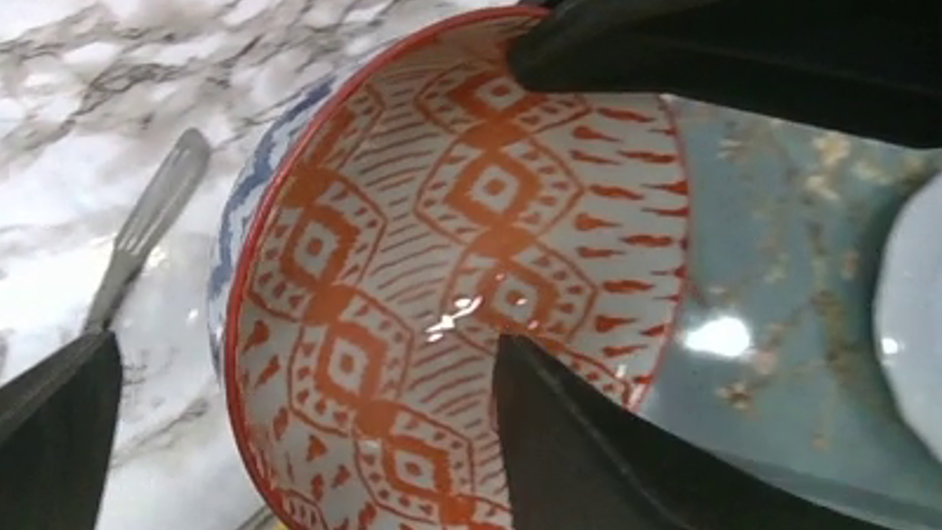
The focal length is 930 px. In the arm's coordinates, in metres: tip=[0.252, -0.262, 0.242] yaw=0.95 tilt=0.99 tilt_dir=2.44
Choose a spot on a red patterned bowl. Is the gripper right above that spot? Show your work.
Red patterned bowl: at (450, 208)
Where the gripper would land: (285, 357)
Gap right in the picture ~ 0.042 m
Gap up in the picture ~ 0.036 m
Picture right, in the arm's axes = (cos(yaw), sin(yaw)) = (cos(0.95), sin(0.95)) = (0.582, 0.813)
Picture up, in the arm's axes = (-sin(yaw), cos(yaw)) = (-0.813, 0.582)
Move = gap right * picture right + gap up * picture up = 0.042 * (0.582, 0.813) + 0.036 * (-0.813, 0.582) = (-0.005, 0.055) m
New position = tip + move = (0.252, -0.262) + (-0.005, 0.055) = (0.247, -0.207) m
Distance to move = sqrt((-0.005)**2 + 0.055**2) = 0.055 m
Lined up (within 0.02 m)? 0.055 >= 0.02, so no
